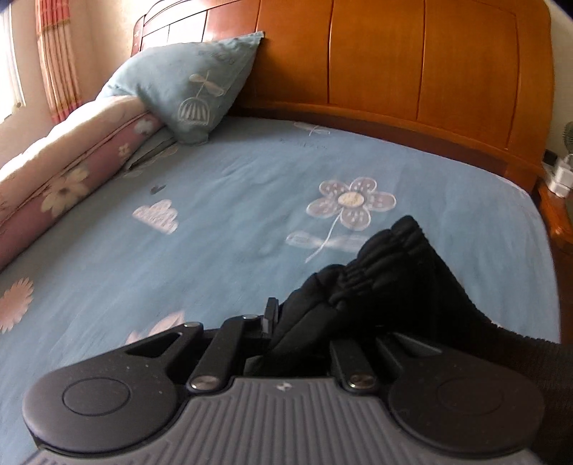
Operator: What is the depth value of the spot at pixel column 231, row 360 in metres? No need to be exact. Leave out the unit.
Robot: 0.07
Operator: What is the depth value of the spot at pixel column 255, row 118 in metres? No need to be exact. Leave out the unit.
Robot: 0.80
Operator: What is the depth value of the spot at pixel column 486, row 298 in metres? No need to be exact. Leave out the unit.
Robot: 0.27
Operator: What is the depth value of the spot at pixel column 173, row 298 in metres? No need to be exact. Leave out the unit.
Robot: 0.31
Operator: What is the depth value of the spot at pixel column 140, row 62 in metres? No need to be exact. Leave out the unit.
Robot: 0.67
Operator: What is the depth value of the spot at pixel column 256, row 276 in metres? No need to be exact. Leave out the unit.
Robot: 0.33
